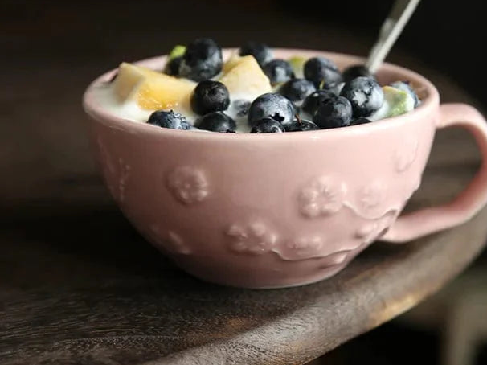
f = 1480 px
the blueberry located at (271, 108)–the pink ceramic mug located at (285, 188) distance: 29mm
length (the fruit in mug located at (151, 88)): 27mm
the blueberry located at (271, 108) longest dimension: 16mm
